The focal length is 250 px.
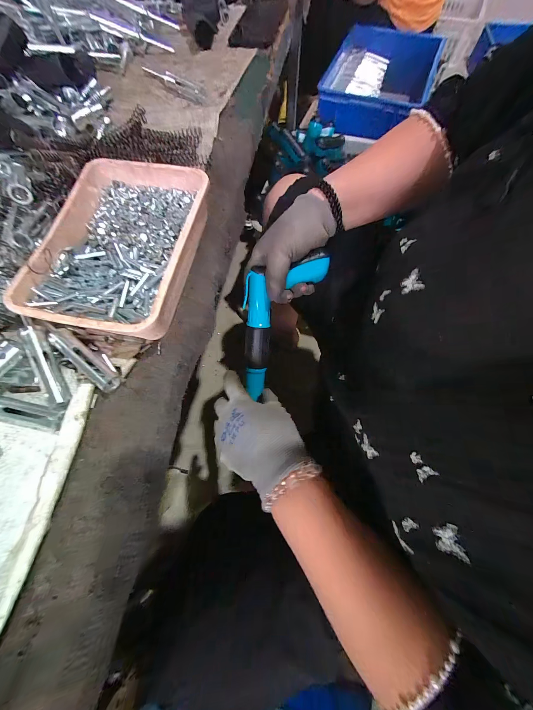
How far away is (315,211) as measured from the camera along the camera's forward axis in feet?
0.95

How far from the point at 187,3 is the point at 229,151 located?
421 millimetres

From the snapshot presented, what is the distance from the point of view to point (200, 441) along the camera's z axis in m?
0.77

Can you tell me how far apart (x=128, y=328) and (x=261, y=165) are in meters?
0.70

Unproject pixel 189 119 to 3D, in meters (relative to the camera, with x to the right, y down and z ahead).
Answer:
(-0.116, -0.347, 0.357)

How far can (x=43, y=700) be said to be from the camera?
156mm

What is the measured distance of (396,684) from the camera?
176mm

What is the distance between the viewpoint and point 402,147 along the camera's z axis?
0.29 m

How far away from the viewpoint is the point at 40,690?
0.518ft

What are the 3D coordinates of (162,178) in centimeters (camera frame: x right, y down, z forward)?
(-11.9, -20.0, 27.6)

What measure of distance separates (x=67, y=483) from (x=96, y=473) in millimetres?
22

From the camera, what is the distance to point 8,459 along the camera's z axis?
20.7 cm

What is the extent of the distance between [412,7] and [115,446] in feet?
4.61

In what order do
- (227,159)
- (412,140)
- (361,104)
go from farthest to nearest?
(361,104), (227,159), (412,140)

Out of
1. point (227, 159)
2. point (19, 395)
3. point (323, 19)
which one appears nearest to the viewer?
point (19, 395)

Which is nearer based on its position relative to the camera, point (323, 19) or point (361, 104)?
point (361, 104)

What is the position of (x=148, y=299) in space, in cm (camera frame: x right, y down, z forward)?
(-11.4, -5.3, 23.4)

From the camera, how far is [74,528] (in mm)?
188

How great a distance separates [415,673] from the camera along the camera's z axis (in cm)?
17.4

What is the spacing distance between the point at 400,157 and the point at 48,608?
526 mm

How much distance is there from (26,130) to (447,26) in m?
1.54

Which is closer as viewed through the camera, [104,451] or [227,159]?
[104,451]
